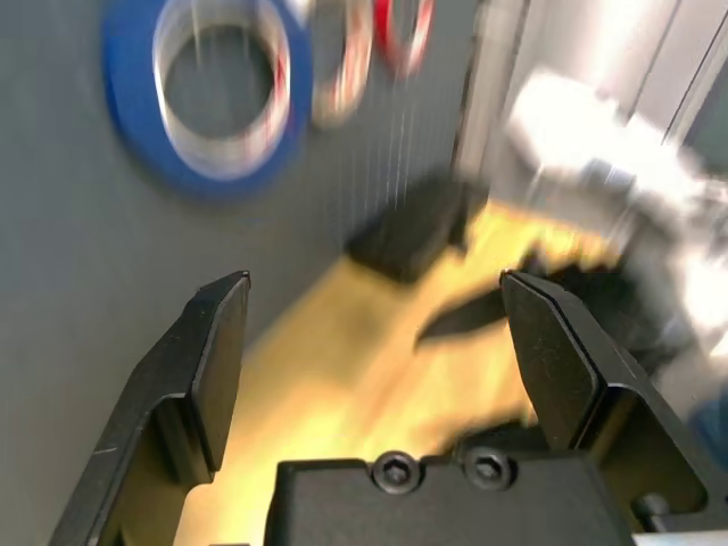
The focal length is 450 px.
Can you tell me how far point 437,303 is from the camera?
437 mm

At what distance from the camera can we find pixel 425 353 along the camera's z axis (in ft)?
1.306

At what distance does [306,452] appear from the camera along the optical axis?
31.9 centimetres
